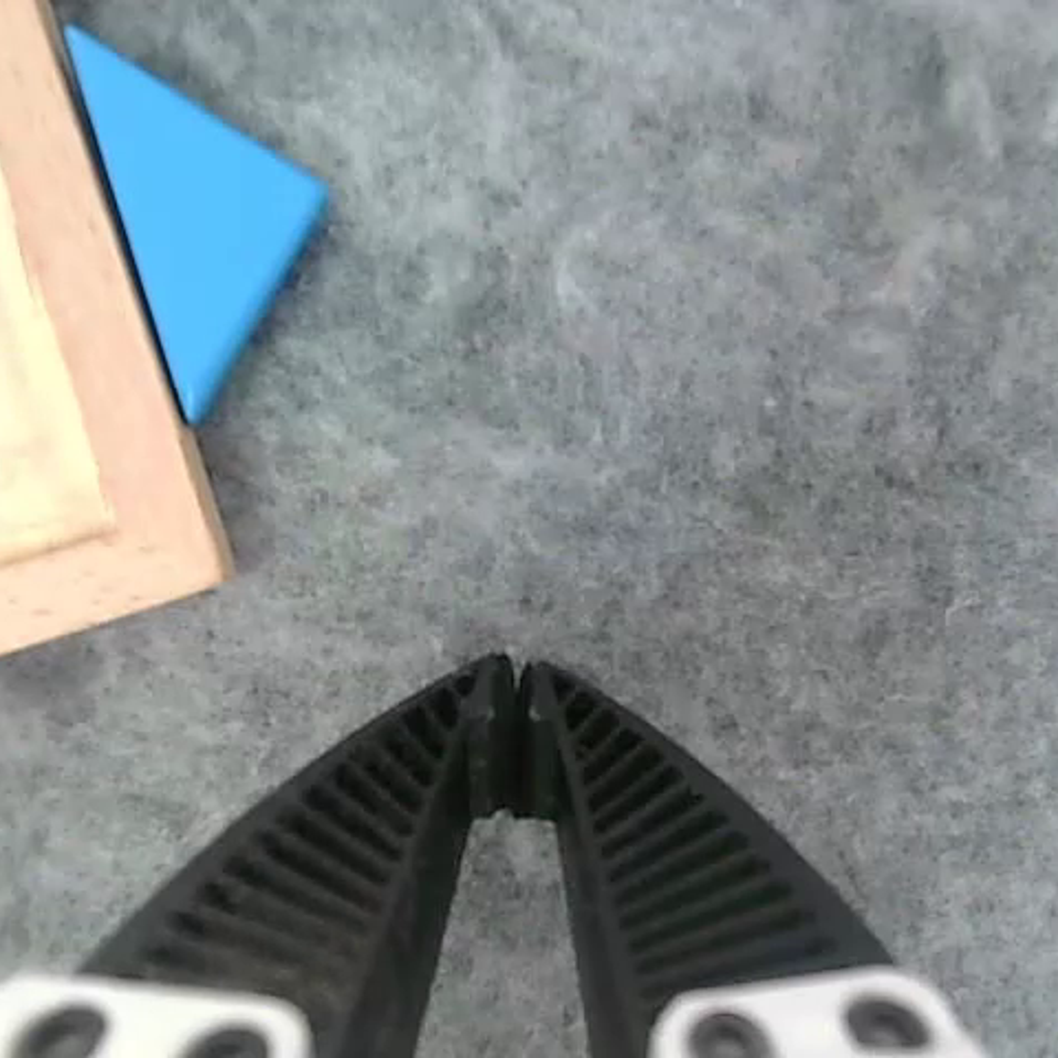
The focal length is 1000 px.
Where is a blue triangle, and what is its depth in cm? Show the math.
Pixel: (181, 210)
Edge pixels: (123, 226), (302, 169)
Apparent size = sqrt((302 - 123)**2 + (226 - 169)**2) = 188 px
Actual size ~ 2.3 cm
Depth = focal length * actual size / apparent size = 1000 * 2.3 / 188 = 12.2 cm
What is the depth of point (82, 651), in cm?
12.8
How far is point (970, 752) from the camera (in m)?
0.149
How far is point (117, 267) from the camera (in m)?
0.122
